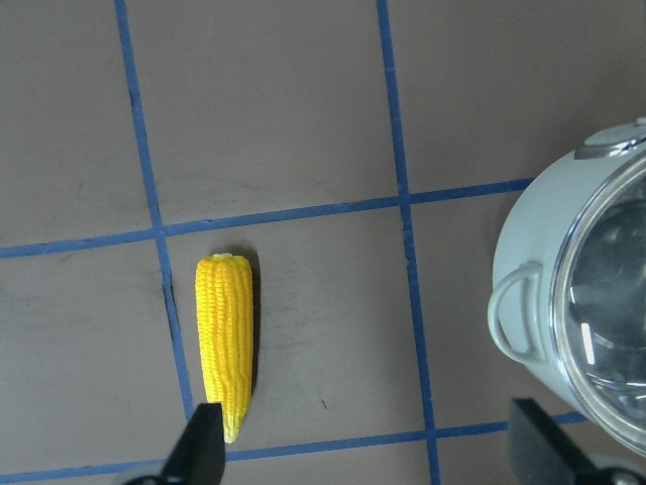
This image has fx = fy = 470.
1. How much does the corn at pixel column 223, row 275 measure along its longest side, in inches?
7.2in
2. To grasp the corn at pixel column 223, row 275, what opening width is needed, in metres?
0.048m
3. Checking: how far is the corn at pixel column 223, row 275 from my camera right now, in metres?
0.416m
